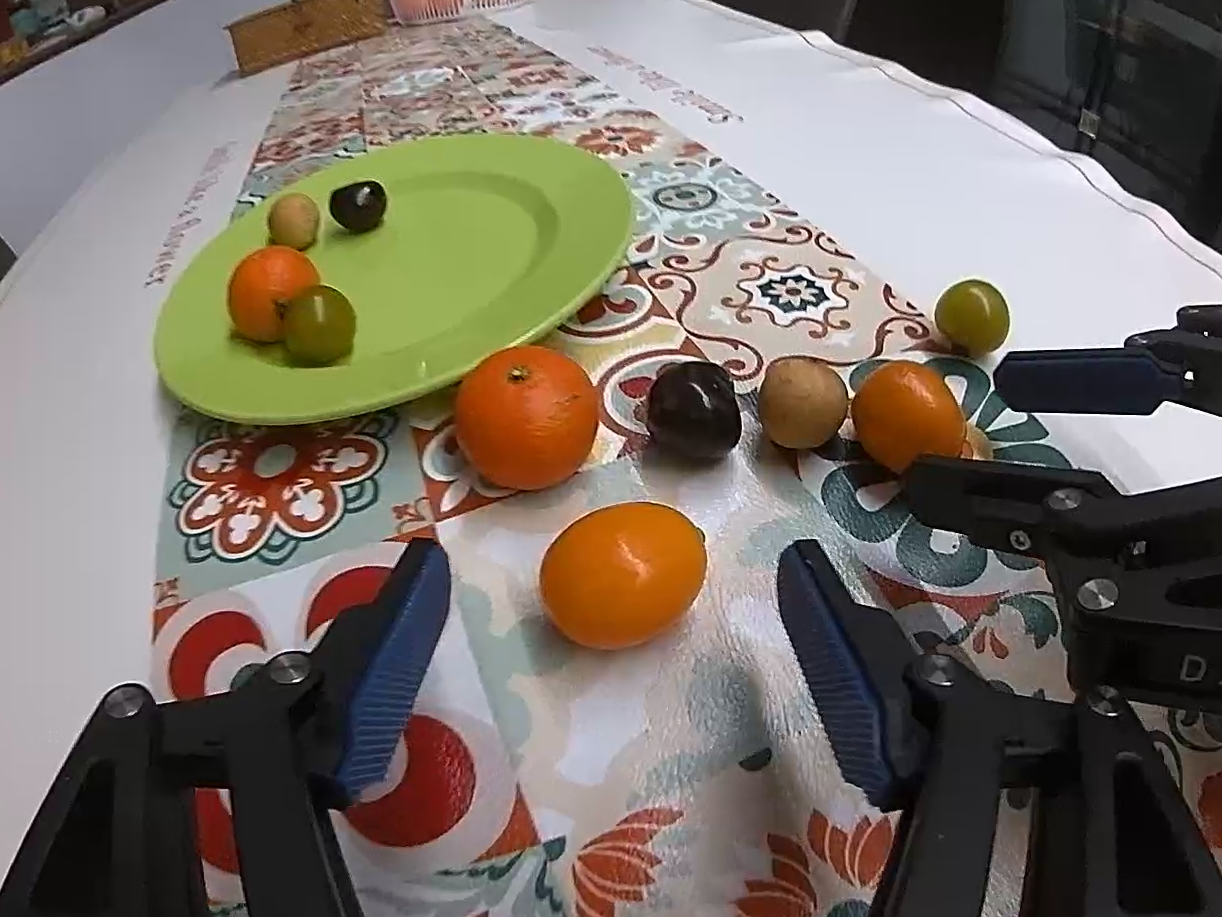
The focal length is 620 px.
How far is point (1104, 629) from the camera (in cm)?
6.4
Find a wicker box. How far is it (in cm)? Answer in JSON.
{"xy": [267, 38], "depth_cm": 73.1}
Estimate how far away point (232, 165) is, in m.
0.417
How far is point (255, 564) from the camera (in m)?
0.155
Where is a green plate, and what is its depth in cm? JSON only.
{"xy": [500, 232], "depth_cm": 26.6}
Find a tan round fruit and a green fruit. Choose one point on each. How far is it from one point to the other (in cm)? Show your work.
Tan round fruit: at (800, 394), depth ≈ 16.1 cm
Green fruit: at (317, 322), depth ≈ 19.7 cm
Gap in the image plane ≈ 15.6 cm
Depth gap = 19.7 - 16.1 = 3.6 cm
Total distance = √(gap in the image plane² + depth gap²) = √(15.6² + 3.6²) = 16.0 cm
